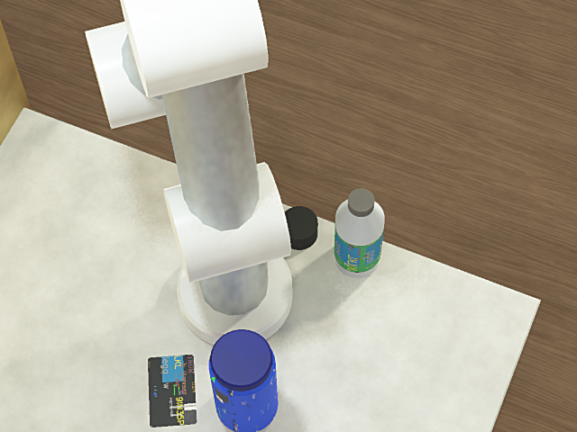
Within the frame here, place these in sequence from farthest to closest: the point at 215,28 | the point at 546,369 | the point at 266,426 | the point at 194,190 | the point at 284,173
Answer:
the point at 284,173, the point at 546,369, the point at 266,426, the point at 194,190, the point at 215,28

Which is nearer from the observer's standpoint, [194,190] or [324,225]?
[194,190]

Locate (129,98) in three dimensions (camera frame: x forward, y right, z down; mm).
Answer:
(1344, -160, -118)

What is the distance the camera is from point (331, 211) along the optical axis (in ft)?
7.873

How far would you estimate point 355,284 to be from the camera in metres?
1.614

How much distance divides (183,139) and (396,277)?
429 millimetres

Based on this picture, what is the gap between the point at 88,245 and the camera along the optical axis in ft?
5.394

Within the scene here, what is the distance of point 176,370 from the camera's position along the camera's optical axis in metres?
1.565

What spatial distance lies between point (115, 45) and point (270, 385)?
0.395 m

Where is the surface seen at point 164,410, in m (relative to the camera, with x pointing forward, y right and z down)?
(1.543, -0.143, 0.225)

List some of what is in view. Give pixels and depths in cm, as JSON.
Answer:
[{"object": "cap", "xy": [301, 227], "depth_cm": 161.9}, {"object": "jar", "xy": [243, 381], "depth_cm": 140.0}]

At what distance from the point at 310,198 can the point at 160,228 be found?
0.786m

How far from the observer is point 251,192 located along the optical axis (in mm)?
1368

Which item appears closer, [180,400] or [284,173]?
[180,400]

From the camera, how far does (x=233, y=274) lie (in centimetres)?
146.3

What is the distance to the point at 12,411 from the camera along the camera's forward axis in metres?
1.545

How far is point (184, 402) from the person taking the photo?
1547mm

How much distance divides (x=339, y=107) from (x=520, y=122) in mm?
337
